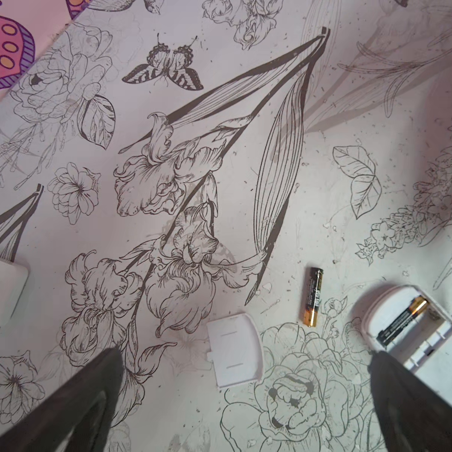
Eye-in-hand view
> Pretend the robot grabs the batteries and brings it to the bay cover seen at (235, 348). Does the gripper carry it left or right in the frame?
left
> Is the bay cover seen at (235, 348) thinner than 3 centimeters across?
No.
